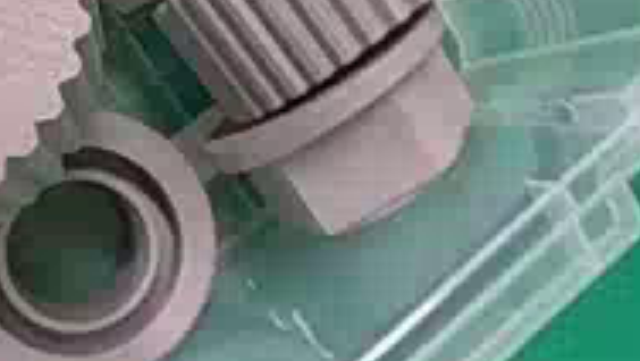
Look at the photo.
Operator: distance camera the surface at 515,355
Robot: 0.380 m
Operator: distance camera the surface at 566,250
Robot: 0.219 m
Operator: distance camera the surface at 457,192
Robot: 0.252 m
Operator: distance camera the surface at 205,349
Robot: 0.265 m
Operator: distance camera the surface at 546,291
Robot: 0.217 m
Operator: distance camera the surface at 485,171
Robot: 0.252 m
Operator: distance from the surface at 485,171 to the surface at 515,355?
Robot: 0.162 m
